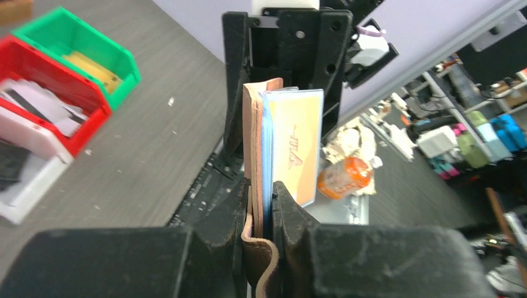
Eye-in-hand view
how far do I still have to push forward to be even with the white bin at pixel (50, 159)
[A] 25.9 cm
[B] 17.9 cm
[B] 17.9 cm
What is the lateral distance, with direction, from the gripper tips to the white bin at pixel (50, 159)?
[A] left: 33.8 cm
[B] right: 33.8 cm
[A] left: 33.8 cm
